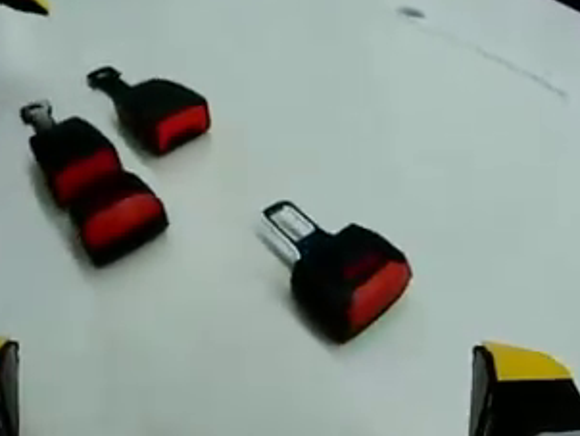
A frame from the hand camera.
Assess if the spot at pixel (95, 39) is at a larger distance from the camera than the spot at pixel (125, 302).
A) No B) Yes

B)

Compute the norm of the vector from the spot at pixel (125, 302) to the spot at pixel (331, 179).
A) 43.6 centimetres B) 71.0 centimetres C) 16.5 centimetres D) 26.8 centimetres

C)

Guess how far the spot at pixel (331, 179) is from the lens.
A) 8.0 centimetres B) 29.5 centimetres C) 15.4 centimetres D) 4.2 centimetres

B)

Has the spot at pixel (267, 81) got more than 20 centimetres of space between it and the camera?
A) Yes B) No

A)

In this photo, does the spot at pixel (290, 91) lie less than 20 centimetres from the point the shot was taken from?
A) No B) Yes

A)

